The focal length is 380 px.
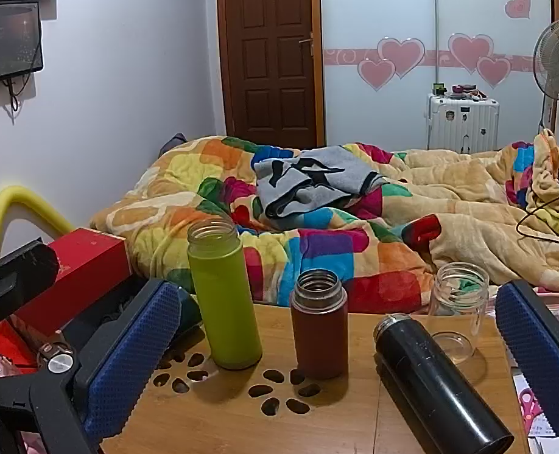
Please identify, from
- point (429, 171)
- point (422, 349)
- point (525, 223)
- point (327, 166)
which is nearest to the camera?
point (422, 349)

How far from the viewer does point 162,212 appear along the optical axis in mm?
854

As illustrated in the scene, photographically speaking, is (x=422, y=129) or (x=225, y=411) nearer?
(x=225, y=411)

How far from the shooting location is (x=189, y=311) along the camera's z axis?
47.7 cm

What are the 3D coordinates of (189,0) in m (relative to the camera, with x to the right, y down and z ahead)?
(-0.736, -1.654, 2.404)

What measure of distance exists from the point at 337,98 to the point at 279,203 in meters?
1.513

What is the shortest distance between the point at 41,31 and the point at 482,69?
234.7 centimetres

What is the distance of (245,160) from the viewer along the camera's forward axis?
1285 millimetres

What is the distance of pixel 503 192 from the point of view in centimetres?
96.2

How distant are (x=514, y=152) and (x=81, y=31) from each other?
1911mm

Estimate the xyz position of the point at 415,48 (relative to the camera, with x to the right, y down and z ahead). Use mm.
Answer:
(797, -1058, 1956)

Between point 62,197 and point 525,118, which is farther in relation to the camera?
point 525,118

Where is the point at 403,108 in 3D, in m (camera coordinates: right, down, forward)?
(0.756, -0.725, 2.143)

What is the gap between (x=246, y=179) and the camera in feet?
4.114

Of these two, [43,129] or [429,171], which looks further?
[43,129]

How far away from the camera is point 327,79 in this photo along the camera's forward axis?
7.197ft

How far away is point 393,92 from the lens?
6.952ft

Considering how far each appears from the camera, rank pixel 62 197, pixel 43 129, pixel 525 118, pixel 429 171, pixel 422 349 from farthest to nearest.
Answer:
pixel 525 118
pixel 62 197
pixel 43 129
pixel 429 171
pixel 422 349

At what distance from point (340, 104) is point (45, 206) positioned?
178.0 centimetres

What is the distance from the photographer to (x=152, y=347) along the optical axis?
106 millimetres

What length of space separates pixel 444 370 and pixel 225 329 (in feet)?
0.787

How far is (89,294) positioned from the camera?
27.20 inches

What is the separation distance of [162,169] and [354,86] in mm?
1454
